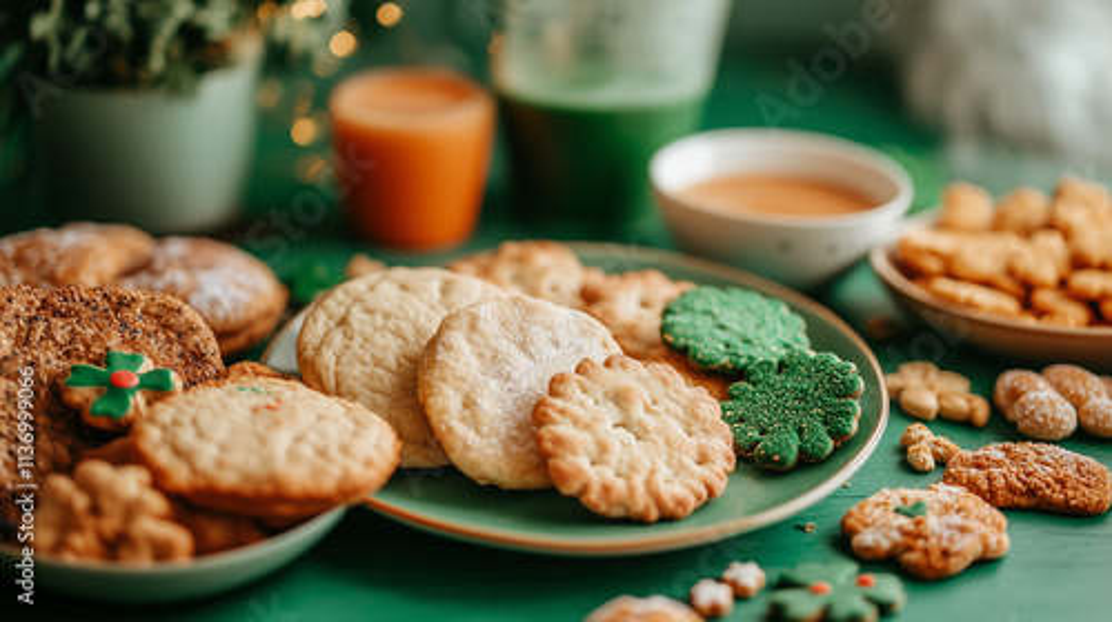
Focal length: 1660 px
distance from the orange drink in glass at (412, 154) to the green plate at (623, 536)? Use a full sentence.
The green plate at (623, 536) lies at a distance from the orange drink in glass at (412, 154) of about 11.4 inches.

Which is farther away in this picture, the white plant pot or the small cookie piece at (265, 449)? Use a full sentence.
Checking the white plant pot against the small cookie piece at (265, 449), the farther from the camera turns out to be the white plant pot.

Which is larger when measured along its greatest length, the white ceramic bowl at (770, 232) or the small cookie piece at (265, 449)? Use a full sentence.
Judging true size, the larger of the white ceramic bowl at (770, 232) and the small cookie piece at (265, 449) is the white ceramic bowl.

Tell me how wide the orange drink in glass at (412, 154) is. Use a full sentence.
The span of the orange drink in glass at (412, 154) from edge to edge is 3.0 inches.

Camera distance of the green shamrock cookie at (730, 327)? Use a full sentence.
The green shamrock cookie at (730, 327) appears at a camera distance of 26.5 inches.

